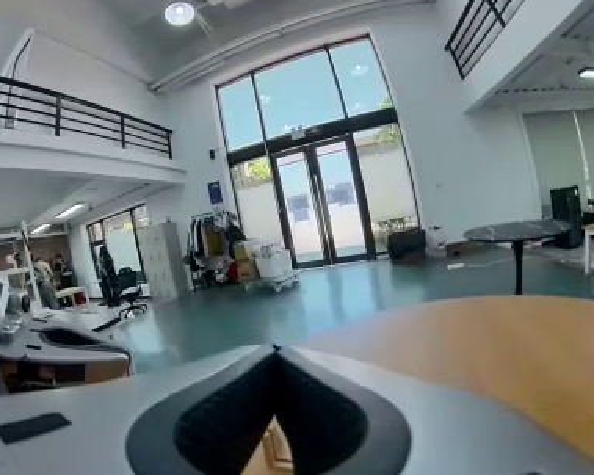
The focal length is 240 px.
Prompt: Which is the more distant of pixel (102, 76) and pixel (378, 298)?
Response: pixel (102, 76)

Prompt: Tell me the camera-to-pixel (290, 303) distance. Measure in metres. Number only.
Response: 2.96

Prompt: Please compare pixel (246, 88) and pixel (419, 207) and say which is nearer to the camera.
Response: pixel (419, 207)

